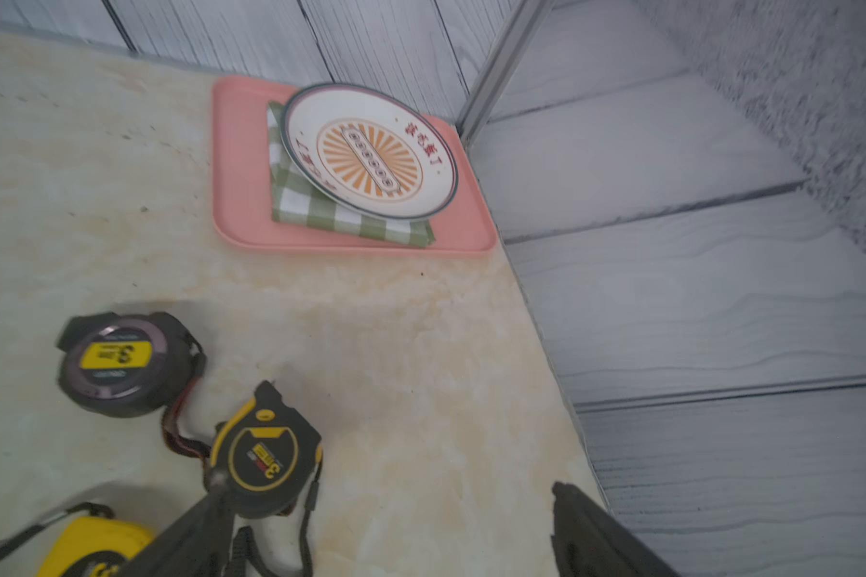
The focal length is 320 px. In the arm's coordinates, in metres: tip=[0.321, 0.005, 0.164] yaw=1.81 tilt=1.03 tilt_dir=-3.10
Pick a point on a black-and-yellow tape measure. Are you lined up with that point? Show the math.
Black-and-yellow tape measure: at (265, 463)
Going straight down, the gripper lands at: (326, 504)
Gap right in the image ≈ -0.044 m
Gap up in the image ≈ 0.018 m
Image right, in the arm's axes = (cos(yaw), sin(yaw)) = (cos(1.81), sin(1.81)) = (-0.237, 0.972)
Image up, in the arm's axes = (-sin(yaw), cos(yaw)) = (-0.972, -0.237)
Move = gap right · image right + gap up · image up = -0.044 · (-0.237, 0.972) + 0.018 · (-0.972, -0.237) = (-0.007, -0.047) m
Target = tip + move = (0.321, 0.005) + (-0.007, -0.047) = (0.314, -0.042) m
Length of the move = √((-0.007)² + (-0.047)²) = 0.048 m
Lined up (within 0.02 m)? 0.048 ≥ 0.02, so no
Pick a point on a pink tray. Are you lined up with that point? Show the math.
Pink tray: at (241, 166)
Going straight down, the gripper lands at: (326, 504)
Gap right in the image ≈ -0.117 m
Gap up in the image ≈ 0.270 m
Image right, in the arm's axes = (cos(yaw), sin(yaw)) = (cos(1.81), sin(1.81)) = (-0.237, 0.972)
Image up, in the arm's axes = (-sin(yaw), cos(yaw)) = (-0.972, -0.237)
Move = gap right · image right + gap up · image up = -0.117 · (-0.237, 0.972) + 0.270 · (-0.972, -0.237) = (-0.235, -0.178) m
Target = tip + move = (0.321, 0.005) + (-0.235, -0.178) = (0.086, -0.173) m
Length of the move = √((-0.235)² + (-0.178)²) = 0.295 m
Lined up (within 0.02 m)? 0.295 ≥ 0.02, so no
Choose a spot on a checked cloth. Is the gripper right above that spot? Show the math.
Checked cloth: at (340, 220)
Going straight down, the gripper lands at: (326, 504)
Gap right in the image ≈ -0.017 m (as if seen from straight overhead; perspective puts the point's pixel right of the landing spot)
Gap up in the image ≈ 0.215 m
Image right, in the arm's axes = (cos(yaw), sin(yaw)) = (cos(1.81), sin(1.81)) = (-0.237, 0.972)
Image up, in the arm's axes = (-sin(yaw), cos(yaw)) = (-0.972, -0.237)
Move = gap right · image right + gap up · image up = -0.017 · (-0.237, 0.972) + 0.215 · (-0.972, -0.237) = (-0.205, -0.067) m
Target = tip + move = (0.321, 0.005) + (-0.205, -0.067) = (0.116, -0.062) m
Length of the move = √((-0.205)² + (-0.067)²) = 0.216 m
Lined up (within 0.02 m)? 0.216 ≥ 0.02, so no
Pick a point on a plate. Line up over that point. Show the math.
Plate: at (368, 151)
Going straight down, the gripper lands at: (326, 504)
Gap right in the image ≈ 0.004 m
Gap up in the image ≈ 0.318 m
Image right, in the arm's axes = (cos(yaw), sin(yaw)) = (cos(1.81), sin(1.81)) = (-0.237, 0.972)
Image up, in the arm's axes = (-sin(yaw), cos(yaw)) = (-0.972, -0.237)
Move = gap right · image right + gap up · image up = 0.004 · (-0.237, 0.972) + 0.318 · (-0.972, -0.237) = (-0.310, -0.071) m
Target = tip + move = (0.321, 0.005) + (-0.310, -0.071) = (0.011, -0.066) m
Length of the move = √((-0.310)² + (-0.071)²) = 0.318 m
Lined up to begin with (within 0.02 m)? 0.318 ≥ 0.02, so no
